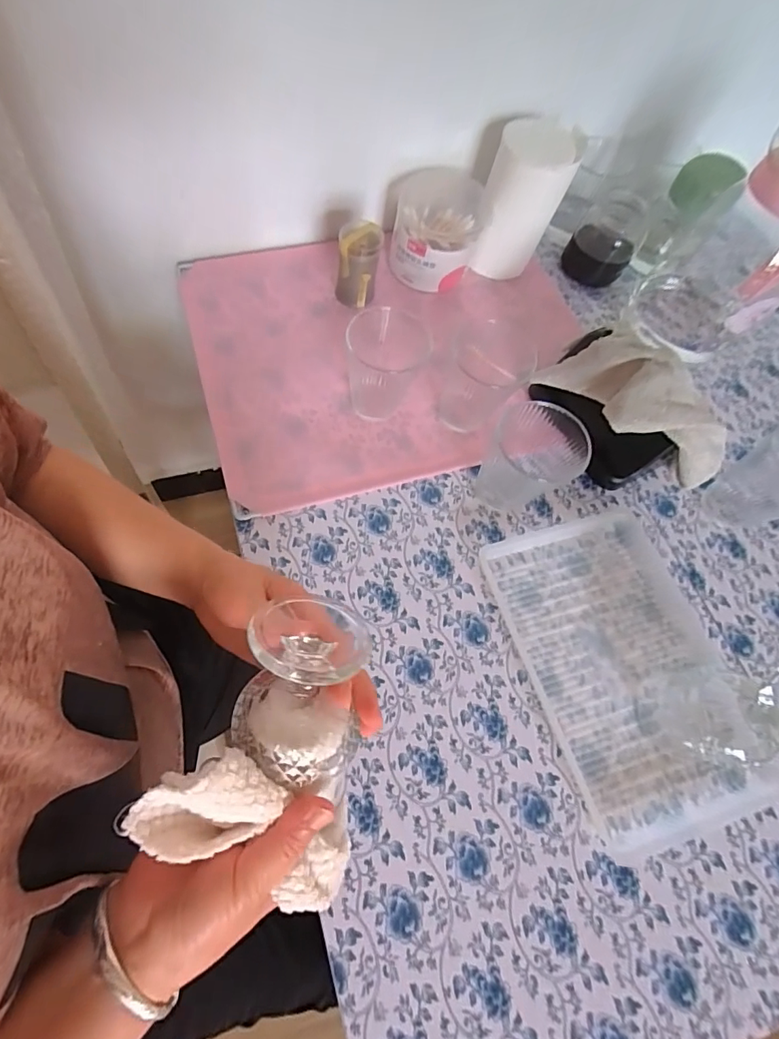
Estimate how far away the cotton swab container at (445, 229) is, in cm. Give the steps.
Edge pixels: (439, 166), (439, 292)
Real span ≈ 14.5 cm
Apparent span = 292 - 166 = 126 px
Focal length ≈ 460 px
Distance from the camera = focal length · real span / apparent span = 460 · 14.5 / 126 = 52.9 cm
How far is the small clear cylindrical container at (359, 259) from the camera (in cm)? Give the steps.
Edge pixels: (362, 220), (354, 309)
Real span ≈ 9.8 cm
Apparent span = √((362 - 354)² + (309 - 220)²) = 89 px
Distance from the camera = focal length · real span / apparent span = 460 · 9.8 / 89 = 50.7 cm
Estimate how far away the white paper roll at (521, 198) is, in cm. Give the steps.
Edge pixels: (550, 118), (499, 280)
Real span ≈ 18.7 cm
Apparent span = √((550 - 499)² + (280 - 118)²) = 170 px
Distance from the camera = focal length · real span / apparent span = 460 · 18.7 / 170 = 50.6 cm
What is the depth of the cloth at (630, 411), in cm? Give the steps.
Edge pixels: (581, 338), (692, 489)
Real span ≈ 17.0 cm
Apparent span = √((692 - 581)² + (489 - 338)²) = 187 px
Distance from the camera = focal length · real span / apparent span = 460 · 17.0 / 187 = 41.8 cm
